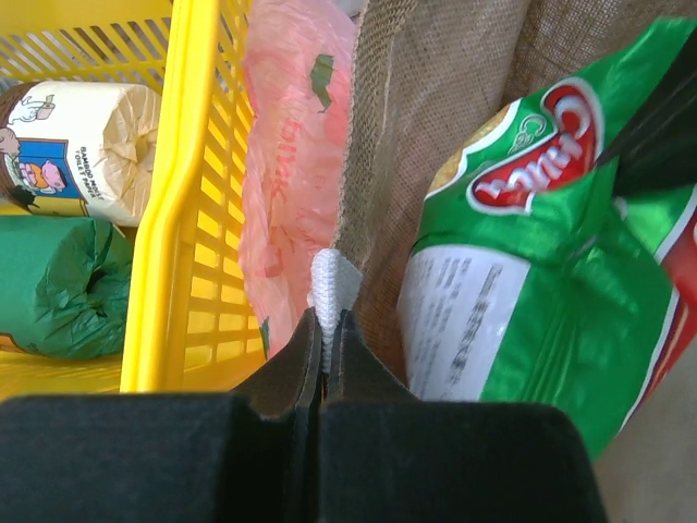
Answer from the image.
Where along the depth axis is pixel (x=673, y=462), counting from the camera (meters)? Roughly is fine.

0.31

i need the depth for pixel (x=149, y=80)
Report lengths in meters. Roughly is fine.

0.39

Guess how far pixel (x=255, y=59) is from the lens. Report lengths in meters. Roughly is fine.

0.26

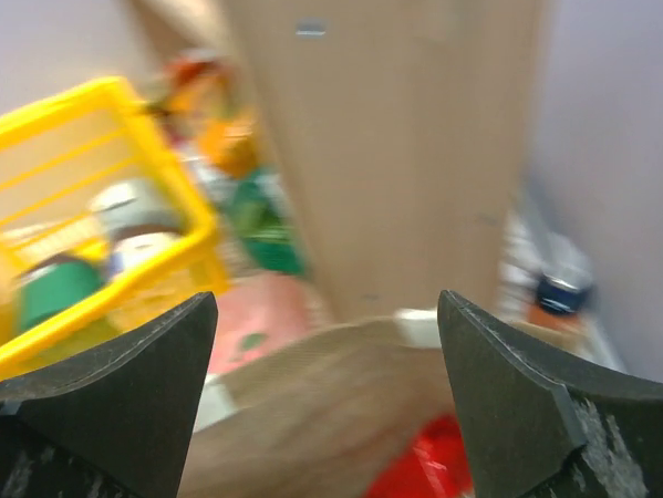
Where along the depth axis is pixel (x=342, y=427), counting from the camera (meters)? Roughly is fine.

0.33

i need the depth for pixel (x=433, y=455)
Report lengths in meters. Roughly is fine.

0.33

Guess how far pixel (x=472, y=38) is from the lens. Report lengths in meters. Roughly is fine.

0.23

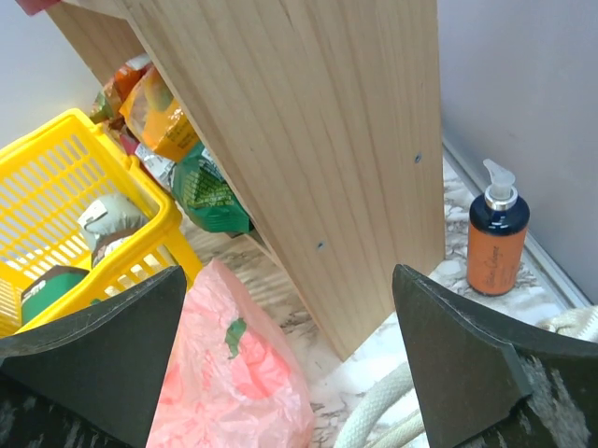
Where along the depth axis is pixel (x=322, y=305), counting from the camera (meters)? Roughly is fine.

0.36

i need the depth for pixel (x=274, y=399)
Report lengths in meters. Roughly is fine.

0.32

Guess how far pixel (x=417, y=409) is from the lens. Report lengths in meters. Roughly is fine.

0.40

